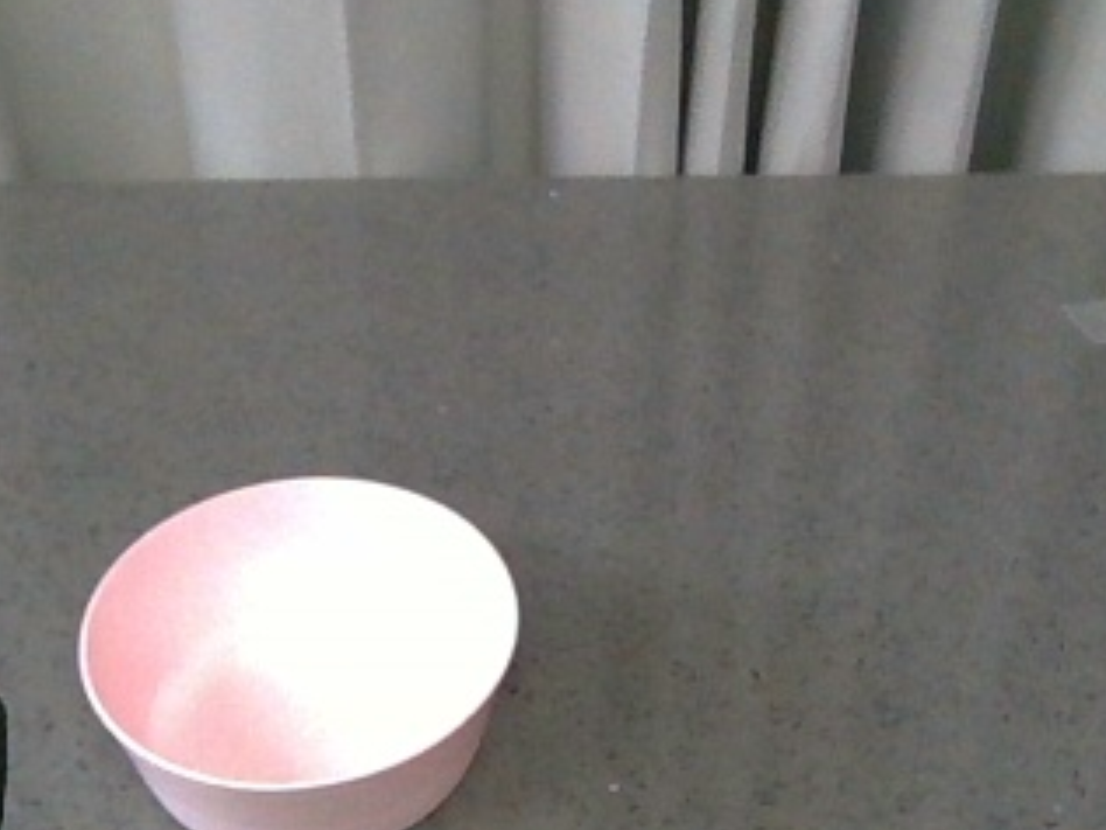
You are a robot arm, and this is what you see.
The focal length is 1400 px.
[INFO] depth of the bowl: 41.9 centimeters.
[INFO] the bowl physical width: 11.6 centimeters.
